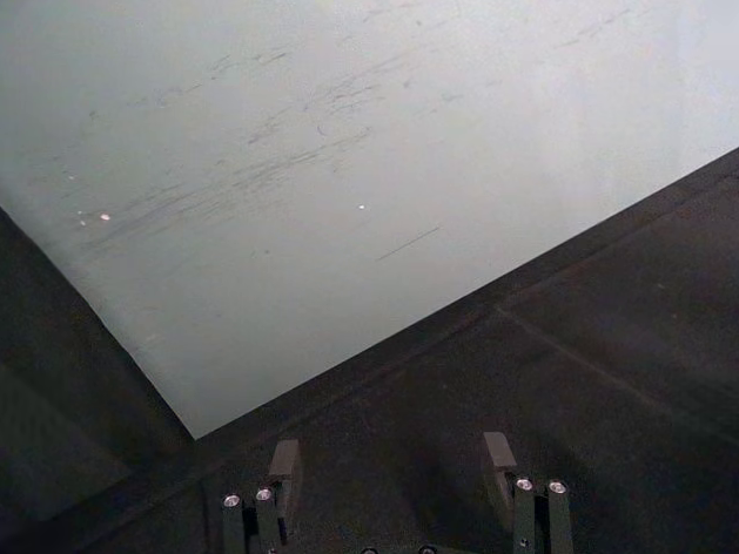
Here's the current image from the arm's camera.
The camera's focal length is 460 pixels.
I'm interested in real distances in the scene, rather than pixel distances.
distance from point (610,450) to point (200,281) is roughly 56.6 cm
Point (200,281) lies at roughly 67.2 cm from the camera.
Relative to the camera, point (236,330) is deeper than point (610,450) by 44.3 cm.
The camera depth at point (582,373) is 32.3 cm.
The distance from the camera to point (616,169) comes out to 85.8 cm.
